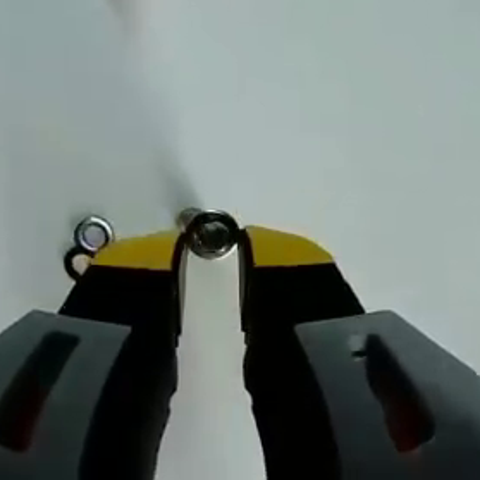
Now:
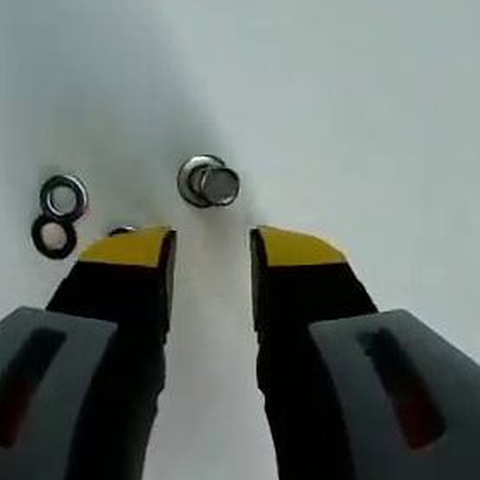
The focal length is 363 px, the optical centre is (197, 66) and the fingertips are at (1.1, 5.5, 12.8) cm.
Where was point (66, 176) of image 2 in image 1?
[96, 219]
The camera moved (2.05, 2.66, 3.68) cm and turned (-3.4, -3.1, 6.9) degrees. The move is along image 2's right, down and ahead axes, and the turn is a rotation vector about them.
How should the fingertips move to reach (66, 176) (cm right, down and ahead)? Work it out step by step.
In image 1: (96, 219)
Lens distortion: large, but it has little effect on this depth
Without the rotation = (96, 219) rotated by (3.4, 3.1, -6.9) degrees = (136, 202)
Shift in x = 136 - 66 = 70 px
Pixels from centre = 136 - 197 = -61 px
Depth = (focal length * move right - pixels from centre * move ahead) / shift = (363 * 2.05 - (-61) * 3.68) / 70 = (744.15 - (-224.48)) / 70 = 968.63 / 70 = 13.8 cm
Right of the camera ≈ -5.4 cm
Down from the camera ≈ 4.6 cm
Offset = (right, down, depth) - fingertips = (-5.4, 4.6, 13.8) - (1.1, 5.5, 12.8) = (-6.5, -0.9, 1.0) cm
Between the fingers? no
